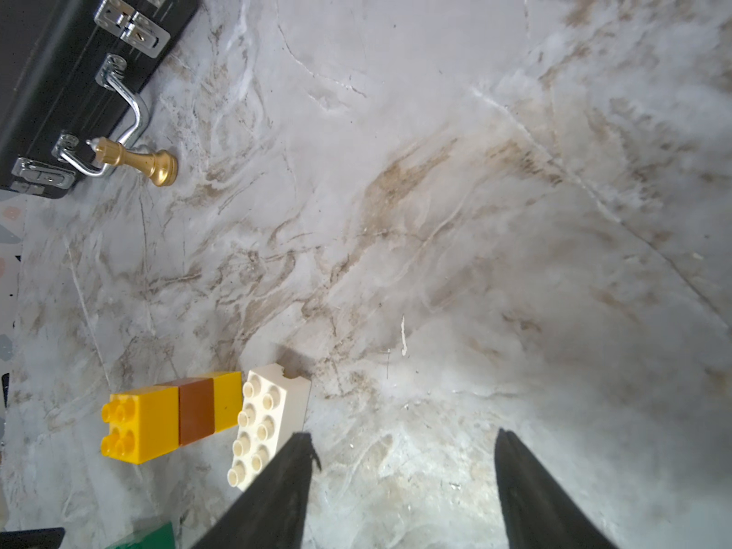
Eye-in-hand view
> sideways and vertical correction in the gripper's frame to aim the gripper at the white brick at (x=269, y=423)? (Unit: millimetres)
76 millimetres left; 56 millimetres down.
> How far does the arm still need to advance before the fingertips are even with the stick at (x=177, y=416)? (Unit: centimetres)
~5.9 centimetres.
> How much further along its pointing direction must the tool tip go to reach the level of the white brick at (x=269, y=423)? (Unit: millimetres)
~53 millimetres.
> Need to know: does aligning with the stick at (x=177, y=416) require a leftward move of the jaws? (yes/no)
Yes.
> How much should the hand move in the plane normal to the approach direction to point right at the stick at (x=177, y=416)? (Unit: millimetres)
131 millimetres left; 58 millimetres down.
